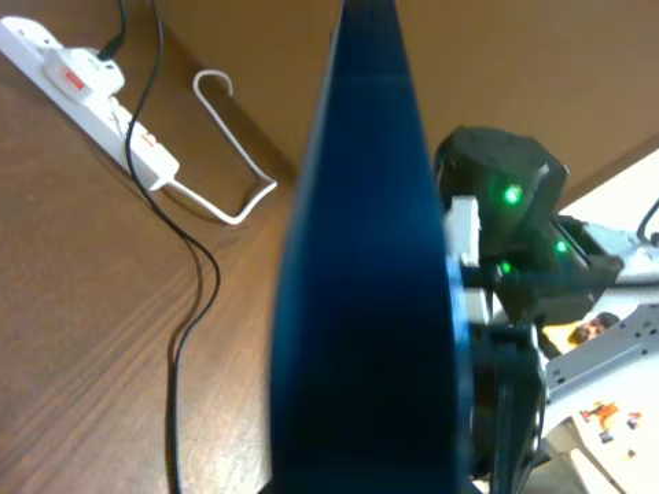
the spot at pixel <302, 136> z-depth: 0.922 m
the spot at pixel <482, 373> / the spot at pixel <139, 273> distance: 0.333 m
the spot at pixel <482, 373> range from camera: 0.198 m
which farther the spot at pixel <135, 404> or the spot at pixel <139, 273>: the spot at pixel <139, 273>
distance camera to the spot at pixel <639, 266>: 0.313 m
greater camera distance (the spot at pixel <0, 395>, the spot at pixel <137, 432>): the spot at pixel <137, 432>
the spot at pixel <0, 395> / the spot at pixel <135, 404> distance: 0.084 m
